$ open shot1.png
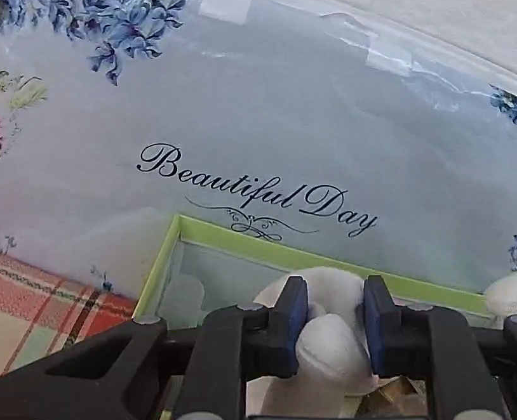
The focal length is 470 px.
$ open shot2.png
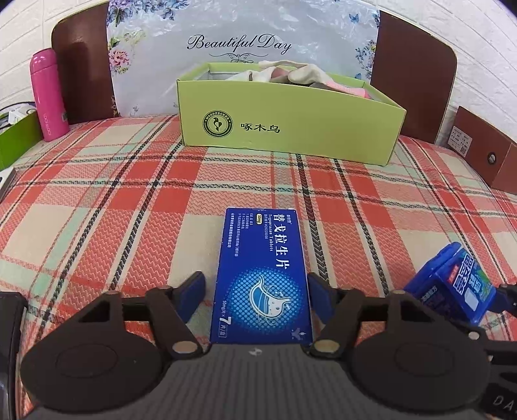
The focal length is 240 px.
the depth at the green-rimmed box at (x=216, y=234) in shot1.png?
~35 cm
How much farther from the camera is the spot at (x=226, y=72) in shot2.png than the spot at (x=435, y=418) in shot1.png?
29 cm
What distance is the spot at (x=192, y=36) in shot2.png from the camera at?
~31 cm
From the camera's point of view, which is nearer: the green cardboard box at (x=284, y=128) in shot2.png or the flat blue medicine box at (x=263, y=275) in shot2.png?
the flat blue medicine box
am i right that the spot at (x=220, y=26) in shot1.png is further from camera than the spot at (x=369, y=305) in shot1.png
yes
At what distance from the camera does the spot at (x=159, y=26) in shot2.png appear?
~29 cm
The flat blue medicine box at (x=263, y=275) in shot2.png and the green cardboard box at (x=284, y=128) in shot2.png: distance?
~19 cm
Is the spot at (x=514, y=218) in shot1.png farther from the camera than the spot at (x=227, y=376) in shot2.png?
yes
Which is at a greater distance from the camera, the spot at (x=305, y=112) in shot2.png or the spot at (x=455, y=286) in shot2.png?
the spot at (x=305, y=112) in shot2.png
